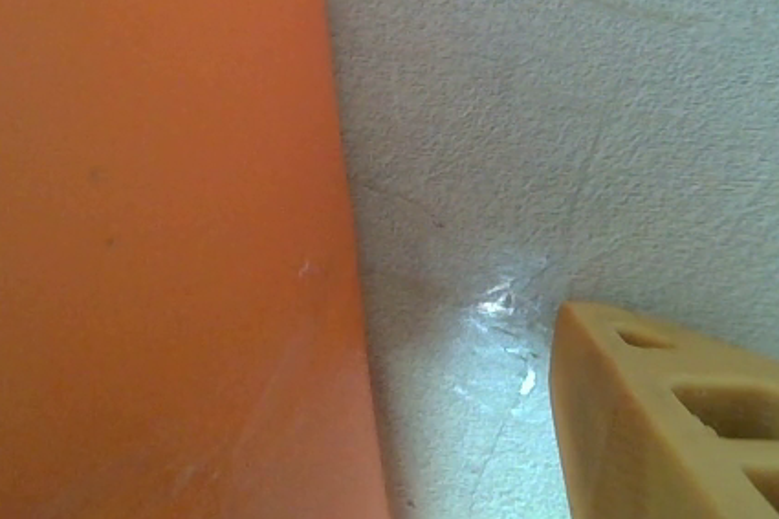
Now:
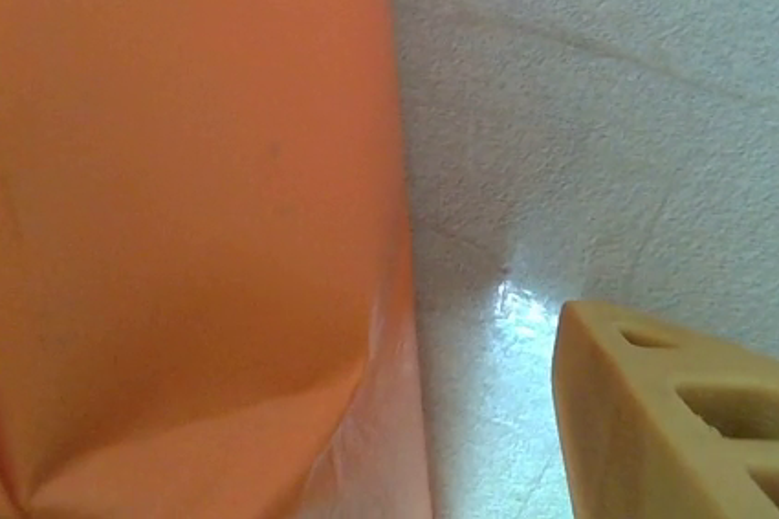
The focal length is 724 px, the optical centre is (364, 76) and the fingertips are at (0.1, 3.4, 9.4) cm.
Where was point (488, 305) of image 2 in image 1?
[426, 263]
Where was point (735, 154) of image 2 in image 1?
[667, 81]
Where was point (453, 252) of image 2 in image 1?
[387, 208]
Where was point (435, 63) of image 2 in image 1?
[353, 7]
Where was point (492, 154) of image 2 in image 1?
[417, 100]
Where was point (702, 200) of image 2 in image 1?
[636, 134]
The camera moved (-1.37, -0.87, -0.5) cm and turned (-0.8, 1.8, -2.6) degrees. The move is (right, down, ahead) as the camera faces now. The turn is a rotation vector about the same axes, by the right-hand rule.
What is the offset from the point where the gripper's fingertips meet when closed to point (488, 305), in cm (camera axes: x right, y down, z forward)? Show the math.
Same point in image 1: (426, 263)
Lens distortion: small
With the camera's turn undone = (426, 263) rotated by (0.8, -1.8, 2.6) degrees = (395, 254)
Parallax in x = 395 - 488 = -93 px
Pixels from centre = 395 - 364 = 31 px
Depth = (focal length * move right - pixels from centre * move ahead) / parallax = (724 * (-1.37) - 31 * (-0.5)) / (-93) = (-991.88 - (-15.5)) / (-93) = -976.38 / (-93) = 10.5 cm
Right of the camera = (x - centre x) * depth / focal length = (488 - 364) * 10.5 / 724 = 1.8 cm
Down from the camera = (y - centre y) * depth / focal length = (305 - 76) * 10.5 / 724 = 3.3 cm
From the fingertips = (right, down, depth) - fingertips = (1.8, 3.3, 10.5) - (0.1, 3.4, 9.4) = (1.7, -0.1, 1.1) cm
Is that point where the fingertips would close? maybe
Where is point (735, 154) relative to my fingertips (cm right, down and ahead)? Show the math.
Same point in image 1: (667, 81)
Lens distortion: small
With the camera's turn undone = (667, 81) rotated by (0.8, -1.8, 2.6) degrees = (640, 84)
Parallax in x = 640 - 735 = -95 px
Pixels from centre = 640 - 364 = 276 px
Depth = (focal length * move right - pixels from centre * move ahead) / parallax = (724 * (-1.37) - 276 * (-0.5)) / (-95) = (-991.88 - (-138)) / (-95) = -853.88 / (-95) = 9.0 cm
Right of the camera = (x - centre x) * depth / focal length = (735 - 364) * 9.0 / 724 = 4.6 cm
Down from the camera = (y - centre y) * depth / focal length = (154 - 76) * 9.0 / 724 = 1.0 cm
From the fingertips = (right, down, depth) - fingertips = (4.6, 1.0, 9.0) - (0.1, 3.4, 9.4) = (4.5, -2.4, -0.4) cm
Is that point where the fingertips would close? no
